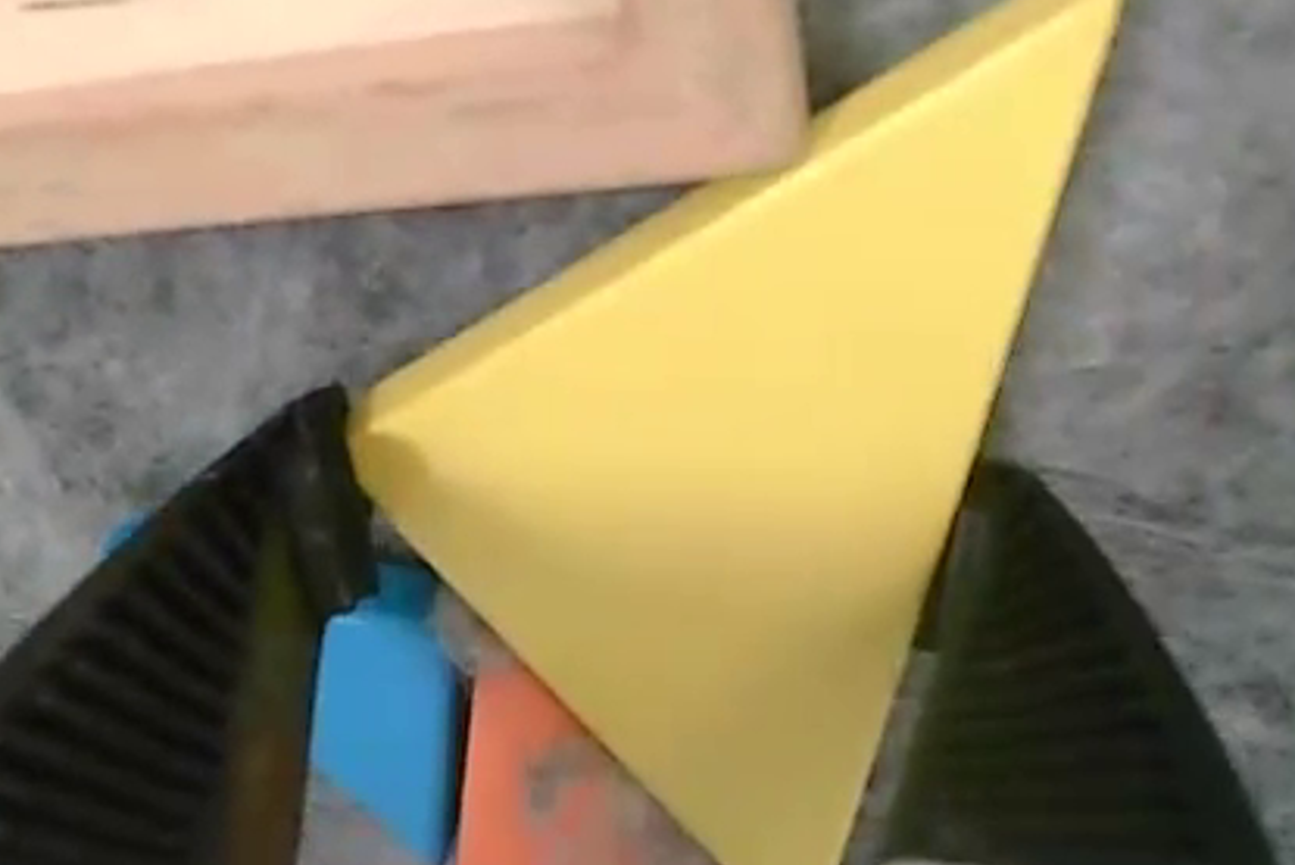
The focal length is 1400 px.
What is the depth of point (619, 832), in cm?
13.0
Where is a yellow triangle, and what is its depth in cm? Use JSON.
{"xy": [678, 469], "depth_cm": 10.7}
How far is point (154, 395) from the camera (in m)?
0.126
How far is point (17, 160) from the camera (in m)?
0.106
